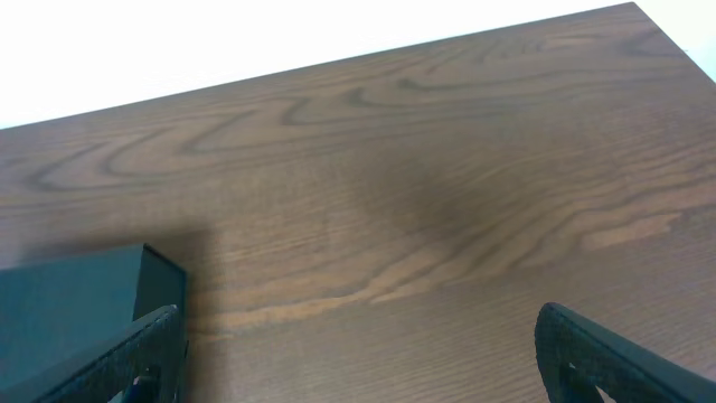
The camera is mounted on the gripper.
Prompt: Which one is closer to the lens, the spot at pixel (651,300) or the spot at pixel (423,112), in this image? Tell me briefly.
Response: That would be the spot at pixel (651,300).

Prompt: Based on this photo, what's the distance between the spot at pixel (218,205) and the spot at pixel (124,382)? Tell me briefly.
Response: approx 370 mm

Prompt: What distance is the spot at pixel (262,296) from the camera at? Tell me briefly.
Response: The spot at pixel (262,296) sits about 372 mm away.

Prompt: distance camera the spot at pixel (643,31)
Tell me briefly.
Response: I'd say 513 mm.

Prompt: Tell me: the spot at pixel (124,382) or the spot at pixel (679,213), which is nearer the camera? Tell me briefly.
Response: the spot at pixel (124,382)

Prompt: If you measured straight from the spot at pixel (423,112) to the spot at pixel (262,296) with a ruler, what would you get? Tell me briefly.
Response: approx 297 mm

Prompt: What depth does the camera see the spot at pixel (218,205) at? Tell me briefly.
Response: Somewhere near 425 mm.

